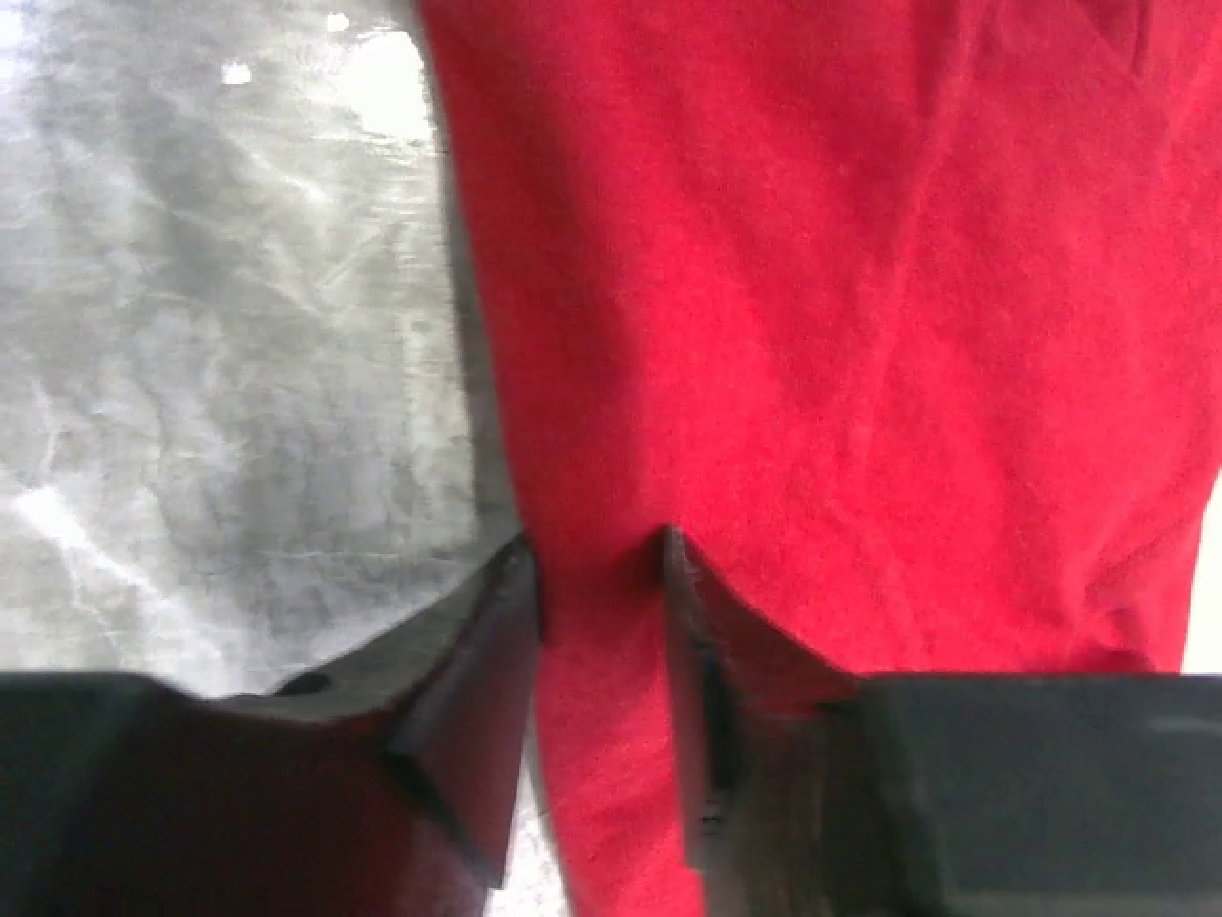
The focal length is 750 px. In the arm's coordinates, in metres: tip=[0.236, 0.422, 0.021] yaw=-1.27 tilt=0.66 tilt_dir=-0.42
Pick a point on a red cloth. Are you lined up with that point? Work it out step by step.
Red cloth: at (850, 285)
Spot straight below the gripper: (599, 547)
Gap right in the image ≈ 0.056 m
Gap up in the image ≈ 0.048 m
Image right, in the arm's axes = (cos(yaw), sin(yaw)) = (cos(-1.27), sin(-1.27)) = (0.296, -0.955)
Image up, in the arm's axes = (-sin(yaw), cos(yaw)) = (0.955, 0.296)
Move = gap right × image right + gap up × image up = 0.056 × (0.296, -0.955) + 0.048 × (0.955, 0.296) = (0.062, -0.039) m
Target = tip + move = (0.236, 0.422) + (0.062, -0.039) = (0.298, 0.383) m
Length of the move = √(0.062² + (-0.039)²) = 0.073 m
Lined up (within 0.02 m)? 0.073 ≥ 0.02, so no
